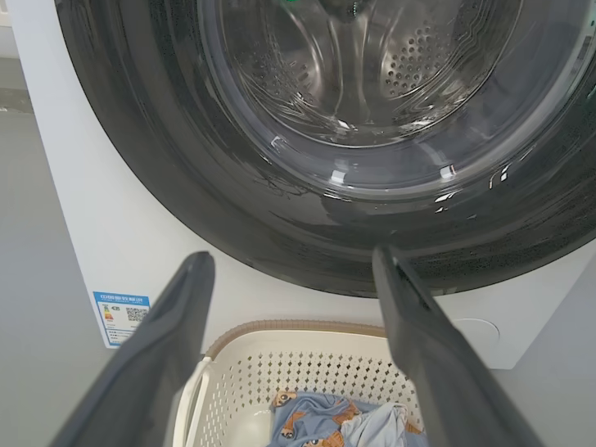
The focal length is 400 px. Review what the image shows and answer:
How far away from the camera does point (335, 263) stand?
387 millimetres

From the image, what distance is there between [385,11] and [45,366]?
56.4 cm

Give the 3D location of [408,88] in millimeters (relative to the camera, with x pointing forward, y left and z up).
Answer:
(360, -101, 123)

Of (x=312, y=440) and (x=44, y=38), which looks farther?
(x=312, y=440)

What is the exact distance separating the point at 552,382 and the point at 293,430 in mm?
380

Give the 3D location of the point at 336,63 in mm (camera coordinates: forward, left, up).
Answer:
(349, -34, 142)

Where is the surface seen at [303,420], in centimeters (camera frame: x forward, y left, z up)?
(47.3, -0.6, -22.0)

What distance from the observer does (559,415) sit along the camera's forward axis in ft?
1.783

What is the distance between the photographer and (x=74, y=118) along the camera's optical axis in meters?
0.331

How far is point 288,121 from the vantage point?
14.48 inches

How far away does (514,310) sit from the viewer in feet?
1.603

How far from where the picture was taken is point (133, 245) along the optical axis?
42.0cm

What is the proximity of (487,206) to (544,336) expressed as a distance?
1.370ft

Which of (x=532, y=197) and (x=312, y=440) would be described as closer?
(x=532, y=197)

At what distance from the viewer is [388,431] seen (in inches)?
16.60

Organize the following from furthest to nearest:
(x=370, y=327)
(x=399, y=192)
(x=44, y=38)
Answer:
(x=370, y=327)
(x=399, y=192)
(x=44, y=38)

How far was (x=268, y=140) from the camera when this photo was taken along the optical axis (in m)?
0.363

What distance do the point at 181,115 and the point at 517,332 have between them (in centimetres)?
47.5

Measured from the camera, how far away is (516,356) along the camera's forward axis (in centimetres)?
55.1

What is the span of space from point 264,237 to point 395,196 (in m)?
0.127

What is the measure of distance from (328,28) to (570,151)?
0.721 feet

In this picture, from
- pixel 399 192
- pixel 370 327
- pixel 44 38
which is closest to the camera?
pixel 44 38

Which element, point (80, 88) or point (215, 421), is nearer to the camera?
point (80, 88)
